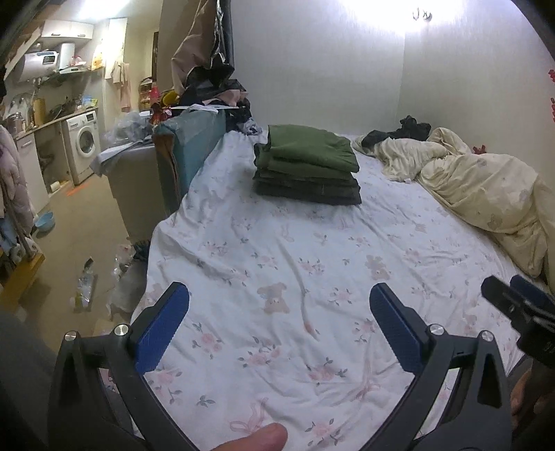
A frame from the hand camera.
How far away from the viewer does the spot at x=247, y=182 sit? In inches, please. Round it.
25 in

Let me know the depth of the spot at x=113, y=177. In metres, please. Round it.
0.68 m

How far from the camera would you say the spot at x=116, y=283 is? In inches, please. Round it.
28 in

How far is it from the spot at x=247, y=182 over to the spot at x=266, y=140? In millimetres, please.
652 mm

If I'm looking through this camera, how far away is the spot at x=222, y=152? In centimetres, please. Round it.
85 cm

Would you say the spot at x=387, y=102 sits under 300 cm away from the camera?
yep

